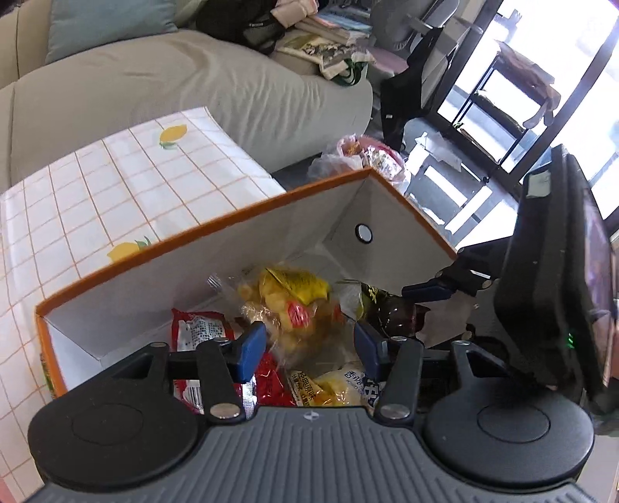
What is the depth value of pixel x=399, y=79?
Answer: Around 0.866m.
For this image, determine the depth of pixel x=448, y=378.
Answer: That's 0.083m.
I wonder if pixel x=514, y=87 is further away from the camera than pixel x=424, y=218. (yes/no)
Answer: Yes.
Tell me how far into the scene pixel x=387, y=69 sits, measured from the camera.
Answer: It's about 0.919m away.
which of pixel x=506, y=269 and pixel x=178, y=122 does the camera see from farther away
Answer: Pixel x=178, y=122, it's more distant.
